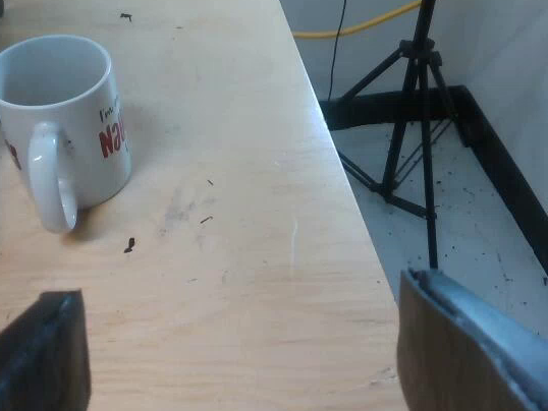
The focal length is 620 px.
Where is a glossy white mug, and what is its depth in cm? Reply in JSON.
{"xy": [60, 126], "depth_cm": 38.9}
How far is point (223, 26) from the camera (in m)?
0.613
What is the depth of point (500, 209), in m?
1.407
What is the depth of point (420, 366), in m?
0.108
